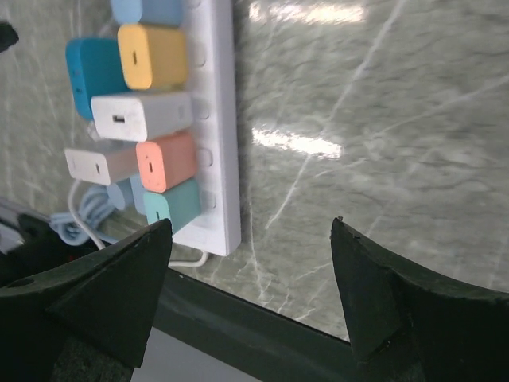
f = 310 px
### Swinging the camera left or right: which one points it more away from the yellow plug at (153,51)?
right

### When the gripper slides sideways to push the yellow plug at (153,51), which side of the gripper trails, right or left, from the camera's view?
right

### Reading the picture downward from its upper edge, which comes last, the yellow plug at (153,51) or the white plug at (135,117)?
the white plug

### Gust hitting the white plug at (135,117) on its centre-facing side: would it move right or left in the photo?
left

